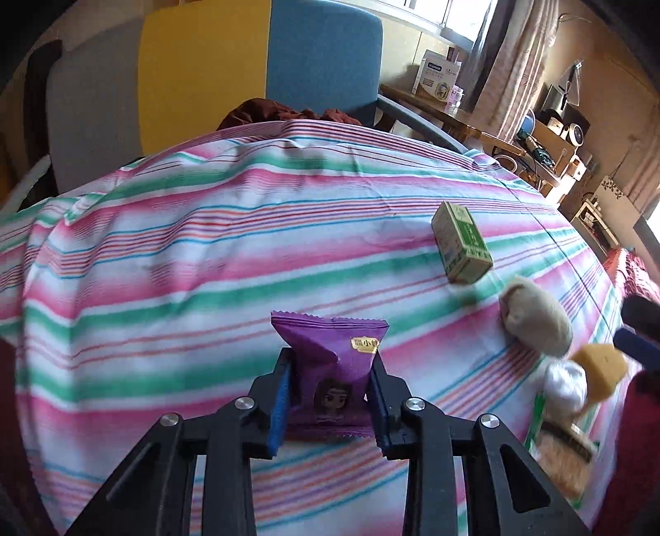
Pixel column 162, row 260 is it farther from camera than pixel column 357, row 398? Yes or no?
yes

What is the distance between the camera and pixel column 414, row 225? A rough figure will do.
About 22 cm.

Pixel column 334, row 236 closer than 30 cm to the lens? Yes or no?
yes

How far from the camera would you say pixel column 398, row 316 is? A rough figure will do.
Close to 16 cm.

